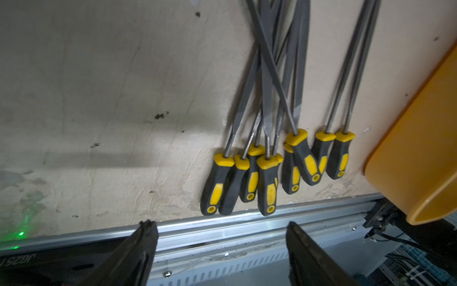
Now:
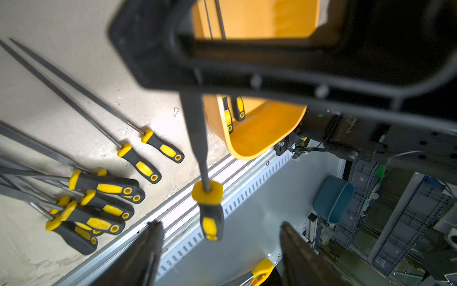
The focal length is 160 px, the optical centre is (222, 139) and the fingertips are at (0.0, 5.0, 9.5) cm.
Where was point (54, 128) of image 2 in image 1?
[316, 76]
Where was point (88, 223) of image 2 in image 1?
[267, 187]
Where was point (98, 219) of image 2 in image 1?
[274, 190]
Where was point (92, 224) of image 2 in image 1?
[268, 190]
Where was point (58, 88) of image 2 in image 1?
[354, 48]
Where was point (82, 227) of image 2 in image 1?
[251, 182]
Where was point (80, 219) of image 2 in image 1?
[269, 178]
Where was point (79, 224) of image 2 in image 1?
[251, 179]
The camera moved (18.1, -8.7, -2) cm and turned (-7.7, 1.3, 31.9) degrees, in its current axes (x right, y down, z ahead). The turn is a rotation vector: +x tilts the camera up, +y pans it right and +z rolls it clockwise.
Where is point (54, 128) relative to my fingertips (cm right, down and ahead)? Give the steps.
Same point in image 1: (316, 76)
Lens distortion: small
Without the rotation = (316, 76) rotated by (7.7, -1.3, -31.9) degrees = (262, 8)
Shift in x = 262 − 54 = 208 px
Pixels from centre = 262 − 222 = 40 px
Depth = (focal length × move right − pixels from centre × move ahead) / shift = (160 × 18.1 − 40 × (-2)) / 208 = (2896 − (-80)) / 208 = 2976 / 208 = 14.3 cm
Right of the camera = (x − centre x) × depth / focal length = (54 − 222) × 14.3 / 160 = -15.0 cm
Down from the camera = (y − centre y) × depth / focal length = (128 − 139) × 14.3 / 160 = -1.0 cm
From the fingertips = (right, down, depth) − fingertips = (-15.0, -1.0, 14.3) − (0.0, 5.0, 9.5) = (-15.0, -6.0, 4.8) cm
Between the fingers? no
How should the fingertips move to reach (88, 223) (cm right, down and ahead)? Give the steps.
Same point in image 1: (267, 187)
Lens distortion: small
Without the rotation = (267, 187) rotated by (7.7, -1.3, -31.9) degrees = (275, 136)
Shift in x = 275 − 88 = 187 px
Pixels from centre = 275 − 222 = 53 px
Depth = (focal length × move right − pixels from centre × move ahead) / shift = (160 × 18.1 − 53 × (-2)) / 187 = (2896 − (-106)) / 187 = 3002 / 187 = 16.1 cm
Right of the camera ≈ -13.4 cm
Down from the camera ≈ 8.0 cm
From the fingertips = (right, down, depth) − fingertips = (-13.4, 8.0, 16.1) − (0.0, 5.0, 9.5) = (-13.4, 3.0, 6.6) cm
Between the fingers? no
